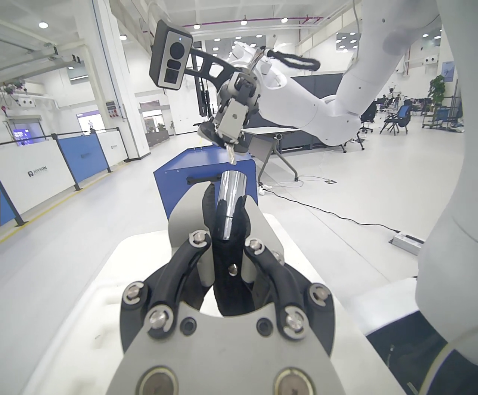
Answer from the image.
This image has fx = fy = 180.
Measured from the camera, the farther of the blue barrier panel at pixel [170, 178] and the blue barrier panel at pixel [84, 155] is the blue barrier panel at pixel [84, 155].
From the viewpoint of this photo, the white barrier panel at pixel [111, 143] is 523 centimetres away.
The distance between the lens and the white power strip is 115 centimetres.
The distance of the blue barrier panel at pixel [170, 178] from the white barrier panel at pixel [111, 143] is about 580 centimetres.
